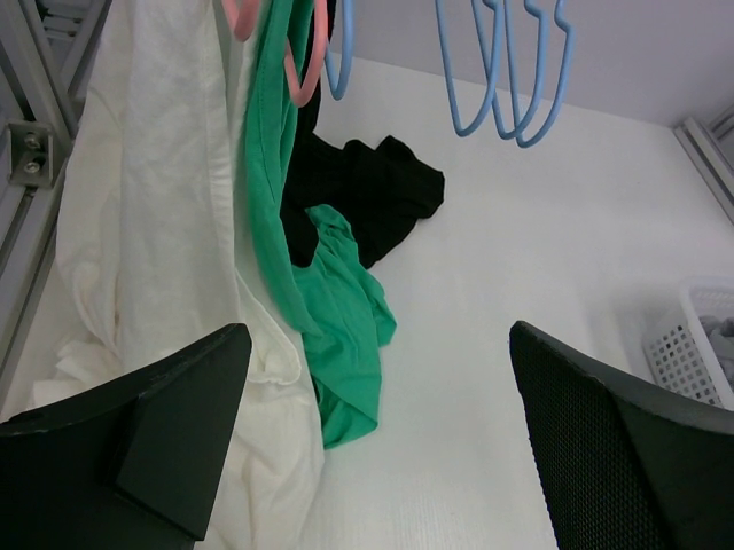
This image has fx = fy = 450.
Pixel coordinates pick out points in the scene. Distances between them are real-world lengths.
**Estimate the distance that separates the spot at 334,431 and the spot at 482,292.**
251 mm

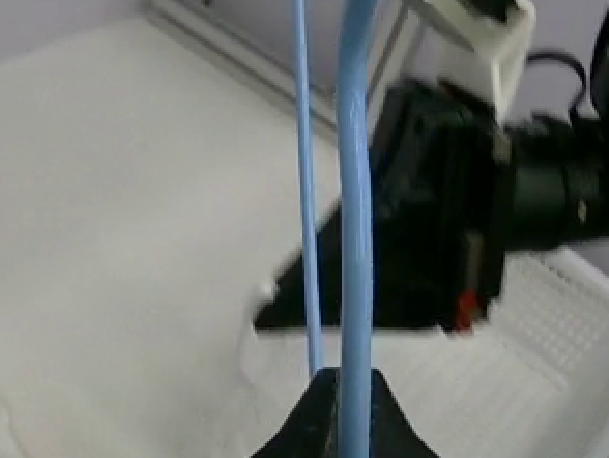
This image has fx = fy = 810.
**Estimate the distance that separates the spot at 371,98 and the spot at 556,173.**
571 mm

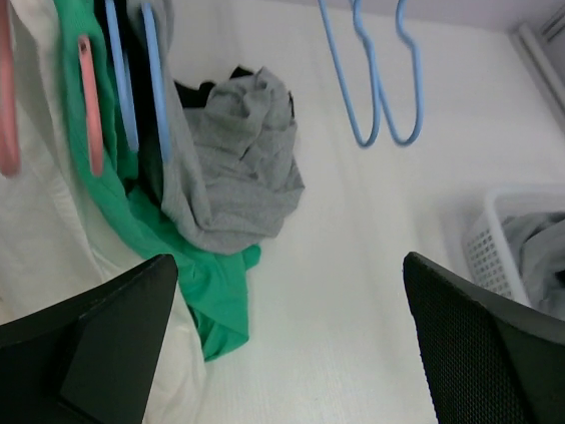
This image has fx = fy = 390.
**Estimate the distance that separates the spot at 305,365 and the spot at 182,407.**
147 mm

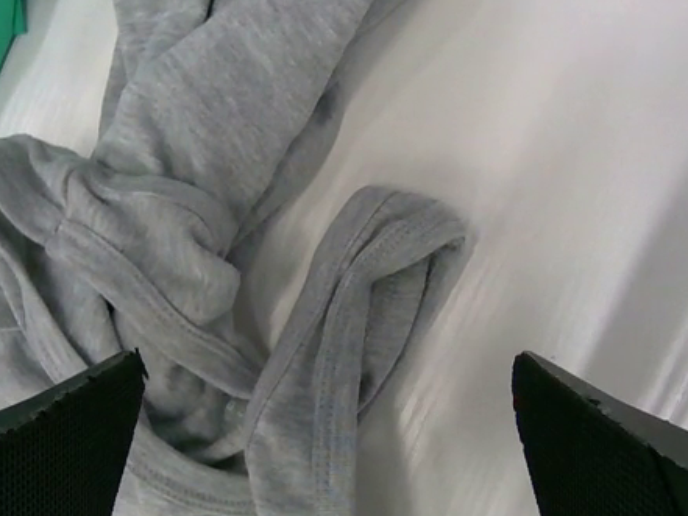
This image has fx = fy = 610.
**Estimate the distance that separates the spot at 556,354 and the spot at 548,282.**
26 mm

